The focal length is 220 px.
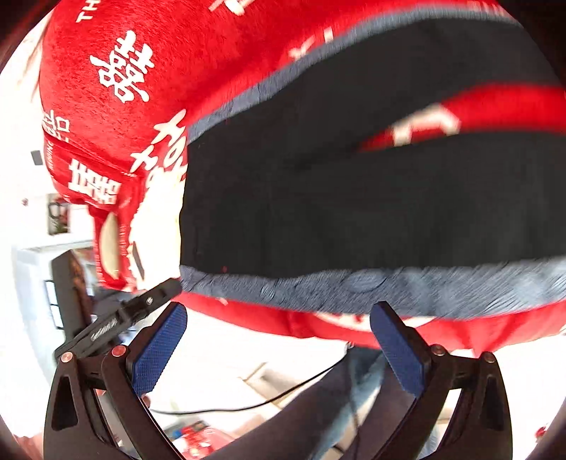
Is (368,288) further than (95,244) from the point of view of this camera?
No

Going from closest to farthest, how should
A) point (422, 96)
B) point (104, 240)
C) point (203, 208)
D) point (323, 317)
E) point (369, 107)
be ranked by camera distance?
point (422, 96) < point (369, 107) < point (323, 317) < point (203, 208) < point (104, 240)

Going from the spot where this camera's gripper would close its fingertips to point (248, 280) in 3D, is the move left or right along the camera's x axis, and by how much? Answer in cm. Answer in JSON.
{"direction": "left", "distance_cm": 4.0}

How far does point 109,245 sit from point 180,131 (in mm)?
894

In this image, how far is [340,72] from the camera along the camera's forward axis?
0.194 metres

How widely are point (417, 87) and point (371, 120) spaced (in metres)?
0.064

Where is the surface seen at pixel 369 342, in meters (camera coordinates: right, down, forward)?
(0.102, 0.118, 0.214)

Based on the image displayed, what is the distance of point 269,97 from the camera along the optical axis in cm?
27.7

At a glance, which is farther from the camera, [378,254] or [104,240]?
[104,240]

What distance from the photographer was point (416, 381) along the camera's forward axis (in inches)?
2.18

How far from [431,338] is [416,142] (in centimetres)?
18.8

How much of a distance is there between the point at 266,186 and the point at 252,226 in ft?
0.163

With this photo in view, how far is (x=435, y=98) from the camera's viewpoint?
0.128 m

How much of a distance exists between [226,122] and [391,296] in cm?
35.3

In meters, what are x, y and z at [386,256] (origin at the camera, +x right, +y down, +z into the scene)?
(0.087, 0.015, 0.163)

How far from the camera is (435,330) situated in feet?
0.520

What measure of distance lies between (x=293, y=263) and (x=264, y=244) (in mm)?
43

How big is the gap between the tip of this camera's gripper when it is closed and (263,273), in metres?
0.119

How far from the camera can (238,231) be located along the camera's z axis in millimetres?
277

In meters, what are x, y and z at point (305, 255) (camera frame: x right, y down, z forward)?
(0.025, 0.016, 0.209)

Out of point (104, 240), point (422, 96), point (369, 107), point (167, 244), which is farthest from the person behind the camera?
point (104, 240)

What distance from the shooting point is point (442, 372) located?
0.160 feet

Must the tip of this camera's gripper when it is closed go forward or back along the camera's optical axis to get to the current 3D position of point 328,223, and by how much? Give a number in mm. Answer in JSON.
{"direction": "forward", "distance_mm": 58}

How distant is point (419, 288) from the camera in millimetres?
147

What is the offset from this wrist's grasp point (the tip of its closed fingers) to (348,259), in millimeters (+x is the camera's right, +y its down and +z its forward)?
(59, -18, 56)

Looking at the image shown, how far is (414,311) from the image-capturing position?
0.497 feet

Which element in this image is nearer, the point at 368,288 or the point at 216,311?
the point at 368,288
